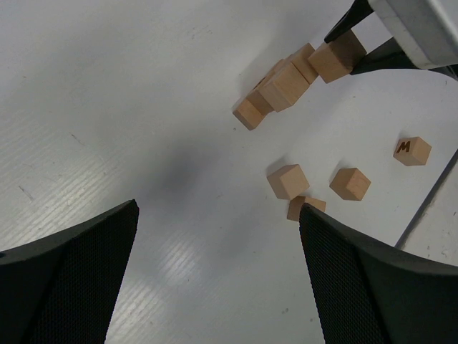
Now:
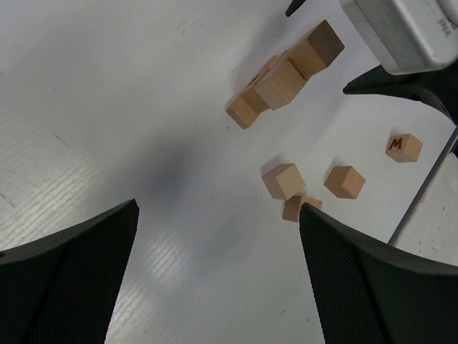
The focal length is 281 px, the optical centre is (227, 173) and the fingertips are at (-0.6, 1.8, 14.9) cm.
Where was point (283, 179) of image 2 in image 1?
[287, 179]
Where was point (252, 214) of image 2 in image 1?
[257, 213]
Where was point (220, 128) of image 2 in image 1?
[226, 129]
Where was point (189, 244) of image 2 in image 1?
[195, 240]
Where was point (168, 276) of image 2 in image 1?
[174, 270]
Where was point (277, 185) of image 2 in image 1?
[281, 186]
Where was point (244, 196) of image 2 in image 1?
[249, 195]
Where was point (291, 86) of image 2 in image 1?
[295, 89]
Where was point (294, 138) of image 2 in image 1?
[299, 140]
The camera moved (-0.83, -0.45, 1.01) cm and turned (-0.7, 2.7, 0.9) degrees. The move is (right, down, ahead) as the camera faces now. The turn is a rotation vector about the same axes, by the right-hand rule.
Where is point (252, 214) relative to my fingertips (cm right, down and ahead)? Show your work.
Same point in image 1: (257, 213)
Lens distortion: small
With the camera's turn undone = (257, 213) rotated by (0.7, -2.7, -0.9) degrees = (244, 209)
Shift in x = 244 - 252 = -8 px, too small to triangulate
Estimated depth: about 31.7 cm
Right of the camera = (x - centre x) * depth / focal length = (252 - 227) * 31.7 / 281 = 2.8 cm
Down from the camera = (y - centre y) * depth / focal length = (214 - 173) * 31.7 / 281 = 4.6 cm
From the fingertips = (right, down, depth) - fingertips = (2.8, 4.6, 31.7) - (-0.6, 1.8, 14.9) = (3.4, 2.8, 16.8) cm
Would the fingertips close on that exact spot? no
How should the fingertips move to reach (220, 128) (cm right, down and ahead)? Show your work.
Same point in image 1: (226, 129)
Lens distortion: small
With the camera's turn undone = (226, 129) rotated by (0.7, -2.7, -0.9) degrees = (212, 126)
Shift in x = 212 - 220 = -8 px, too small to triangulate
Estimated depth: about 30.5 cm
Right of the camera = (x - centre x) * depth / focal length = (220 - 227) * 30.5 / 281 = -0.8 cm
Down from the camera = (y - centre y) * depth / focal length = (128 - 173) * 30.5 / 281 = -4.9 cm
From the fingertips = (right, down, depth) - fingertips = (-0.8, -4.9, 30.5) - (-0.6, 1.8, 14.9) = (-0.2, -6.7, 15.6) cm
Would the fingertips close on that exact spot? no
